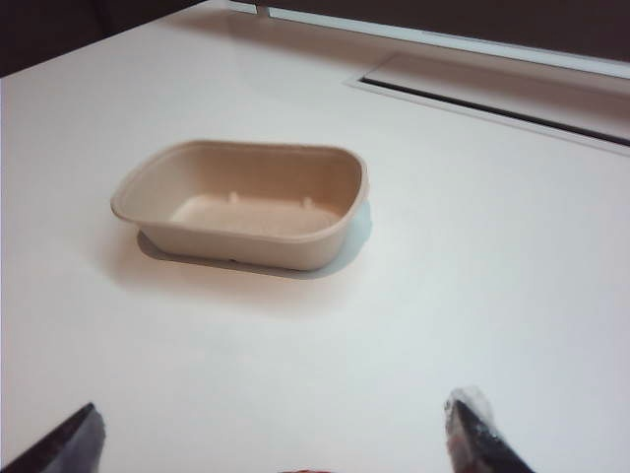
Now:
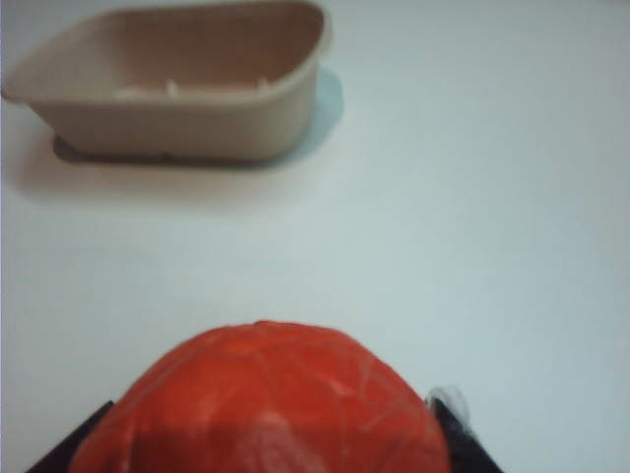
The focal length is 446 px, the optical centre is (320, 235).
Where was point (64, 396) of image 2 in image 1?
[169, 459]
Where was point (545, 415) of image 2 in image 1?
out of view
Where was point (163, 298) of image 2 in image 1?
[238, 384]
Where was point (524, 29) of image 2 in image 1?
[516, 165]
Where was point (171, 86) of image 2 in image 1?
[233, 195]
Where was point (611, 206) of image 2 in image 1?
[573, 332]
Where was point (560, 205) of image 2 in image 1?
[536, 328]
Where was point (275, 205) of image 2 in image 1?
[319, 310]
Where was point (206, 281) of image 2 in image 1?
[269, 372]
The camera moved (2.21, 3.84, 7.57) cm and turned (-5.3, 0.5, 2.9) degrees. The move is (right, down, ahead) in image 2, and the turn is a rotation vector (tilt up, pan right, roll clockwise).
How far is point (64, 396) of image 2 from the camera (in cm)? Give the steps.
Match in image 1: (169, 459)
Lens distortion: small
With the camera's turn undone = (169, 459) rotated by (5.3, -0.5, -2.9) degrees = (181, 417)
Disparity in x = 181 - 64 = 117 px
Pixels from centre = 181 - 320 = -139 px
Depth = (focal length × move right - pixels from centre × move ahead) / disparity = (446 × 2.21 - (-139) × 7.57) / 117 = (985.66 - (-1052.23)) / 117 = 2037.89 / 117 = 17.4 cm
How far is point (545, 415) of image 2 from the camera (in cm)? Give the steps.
Match in image 1: out of view, so can't triangulate
Depth ≈ 14.8 cm
